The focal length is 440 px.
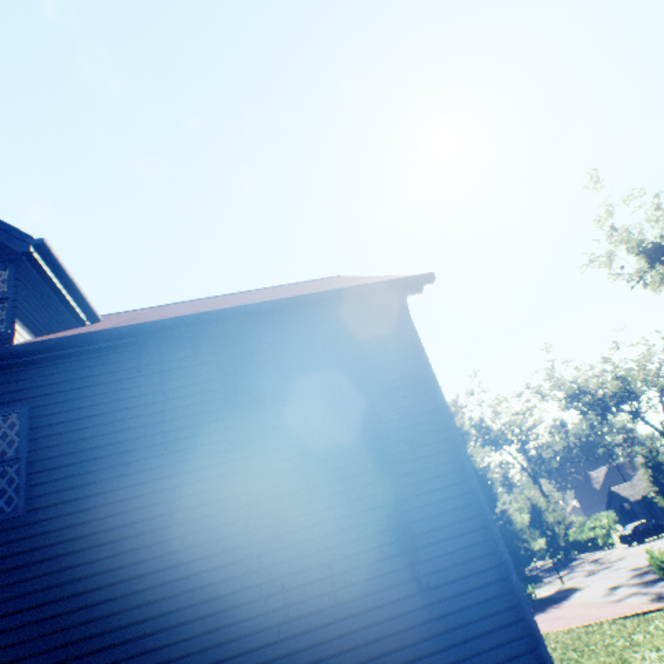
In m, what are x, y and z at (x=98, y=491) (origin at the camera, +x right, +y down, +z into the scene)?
(-3.16, 2.19, 6.02)

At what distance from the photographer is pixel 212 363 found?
7.15m

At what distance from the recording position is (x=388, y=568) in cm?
568

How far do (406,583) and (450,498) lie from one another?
4.30 ft

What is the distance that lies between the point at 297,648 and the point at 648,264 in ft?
106

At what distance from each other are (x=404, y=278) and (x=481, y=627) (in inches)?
209

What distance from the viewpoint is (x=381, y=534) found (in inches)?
232

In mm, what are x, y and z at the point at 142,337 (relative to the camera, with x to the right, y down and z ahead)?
(-3004, 120, 7146)

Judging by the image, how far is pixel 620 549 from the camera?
36641 mm

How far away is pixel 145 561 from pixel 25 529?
1.61 metres

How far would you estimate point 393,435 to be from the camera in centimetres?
667

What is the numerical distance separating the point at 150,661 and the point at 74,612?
3.63 ft

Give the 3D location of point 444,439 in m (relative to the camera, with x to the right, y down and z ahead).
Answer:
(1.76, 1.69, 6.68)

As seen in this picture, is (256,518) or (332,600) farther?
(256,518)

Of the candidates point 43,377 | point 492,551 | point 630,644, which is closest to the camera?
point 492,551

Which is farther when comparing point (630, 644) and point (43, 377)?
point (630, 644)

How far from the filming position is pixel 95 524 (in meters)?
5.80

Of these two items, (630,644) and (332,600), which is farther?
(630,644)

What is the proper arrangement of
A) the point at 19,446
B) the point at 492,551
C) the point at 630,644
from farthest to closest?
1. the point at 630,644
2. the point at 19,446
3. the point at 492,551

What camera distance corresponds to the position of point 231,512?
5966 mm

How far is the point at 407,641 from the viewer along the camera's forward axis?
5252 millimetres

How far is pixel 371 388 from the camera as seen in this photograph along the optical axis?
7.07 meters

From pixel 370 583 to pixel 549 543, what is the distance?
1151 inches
